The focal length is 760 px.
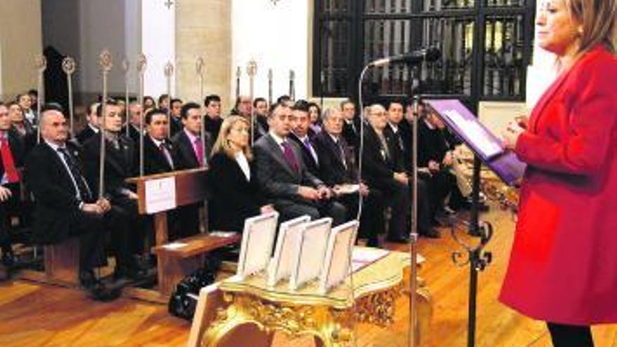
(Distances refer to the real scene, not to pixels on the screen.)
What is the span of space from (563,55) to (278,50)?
976 cm

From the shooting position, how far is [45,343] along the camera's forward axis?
13.5 feet

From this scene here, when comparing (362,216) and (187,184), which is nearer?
(187,184)

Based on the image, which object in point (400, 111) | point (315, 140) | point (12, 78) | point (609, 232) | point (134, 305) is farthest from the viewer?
point (12, 78)

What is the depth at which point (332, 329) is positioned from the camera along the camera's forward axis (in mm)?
2748

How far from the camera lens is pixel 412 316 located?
2.76 metres

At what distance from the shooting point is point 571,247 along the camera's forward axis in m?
2.19

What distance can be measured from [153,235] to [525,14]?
7.14 metres

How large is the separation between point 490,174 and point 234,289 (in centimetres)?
722

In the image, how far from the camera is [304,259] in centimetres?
285

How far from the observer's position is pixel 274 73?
38.9ft

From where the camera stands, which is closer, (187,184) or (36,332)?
(36,332)

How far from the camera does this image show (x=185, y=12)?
10562mm

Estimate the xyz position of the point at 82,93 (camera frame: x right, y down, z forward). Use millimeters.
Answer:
(-4206, -1487, 14156)

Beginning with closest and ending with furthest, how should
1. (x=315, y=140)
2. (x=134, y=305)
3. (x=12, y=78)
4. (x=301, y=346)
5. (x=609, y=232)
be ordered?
(x=609, y=232) → (x=301, y=346) → (x=134, y=305) → (x=315, y=140) → (x=12, y=78)

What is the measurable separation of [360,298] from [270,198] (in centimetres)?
273

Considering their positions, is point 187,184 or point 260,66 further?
point 260,66

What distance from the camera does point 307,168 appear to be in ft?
20.7

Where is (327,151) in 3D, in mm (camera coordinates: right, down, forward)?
(159, -192, 6508)

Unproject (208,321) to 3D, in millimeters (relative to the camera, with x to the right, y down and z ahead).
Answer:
(-387, 573, 2945)

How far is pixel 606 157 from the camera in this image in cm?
218

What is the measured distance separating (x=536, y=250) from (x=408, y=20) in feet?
31.8

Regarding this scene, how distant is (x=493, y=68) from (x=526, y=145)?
928cm
